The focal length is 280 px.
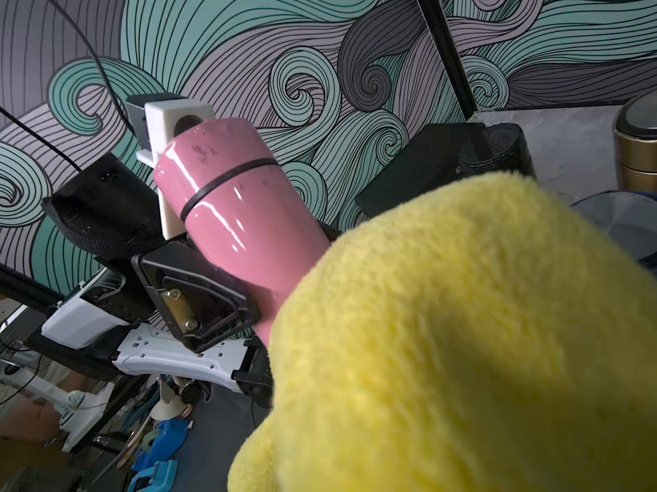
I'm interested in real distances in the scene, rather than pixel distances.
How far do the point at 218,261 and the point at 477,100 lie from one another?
2.875 feet

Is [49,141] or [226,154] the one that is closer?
[226,154]

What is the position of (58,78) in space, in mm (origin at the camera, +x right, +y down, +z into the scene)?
(-459, -268, 513)

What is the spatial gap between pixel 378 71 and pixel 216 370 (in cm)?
71.3

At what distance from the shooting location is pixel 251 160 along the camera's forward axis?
0.15 meters

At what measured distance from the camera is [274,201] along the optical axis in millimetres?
151

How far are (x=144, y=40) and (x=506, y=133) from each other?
635mm

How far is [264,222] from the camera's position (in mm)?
146

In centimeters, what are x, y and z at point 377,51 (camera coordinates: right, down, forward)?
(12.5, -45.6, 68.1)

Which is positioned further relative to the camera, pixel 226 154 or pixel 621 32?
pixel 621 32

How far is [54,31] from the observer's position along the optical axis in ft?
1.62

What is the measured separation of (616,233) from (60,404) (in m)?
1.58

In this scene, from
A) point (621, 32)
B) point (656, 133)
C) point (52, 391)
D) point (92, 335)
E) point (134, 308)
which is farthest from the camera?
point (52, 391)

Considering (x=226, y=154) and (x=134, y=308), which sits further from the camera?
(x=134, y=308)

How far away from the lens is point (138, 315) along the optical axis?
292 mm

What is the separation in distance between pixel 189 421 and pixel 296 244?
77.7 centimetres

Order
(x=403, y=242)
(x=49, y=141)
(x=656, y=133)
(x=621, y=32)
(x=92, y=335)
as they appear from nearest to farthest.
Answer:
(x=403, y=242) → (x=656, y=133) → (x=92, y=335) → (x=621, y=32) → (x=49, y=141)

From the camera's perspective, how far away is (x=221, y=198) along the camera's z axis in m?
0.15

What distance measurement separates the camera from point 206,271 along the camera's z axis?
15.0 cm

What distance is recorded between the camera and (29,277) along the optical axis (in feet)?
1.93

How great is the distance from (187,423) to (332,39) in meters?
0.93

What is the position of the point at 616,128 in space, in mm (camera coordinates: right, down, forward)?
(225, -86, 196)

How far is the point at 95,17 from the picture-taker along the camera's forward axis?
1.663 ft
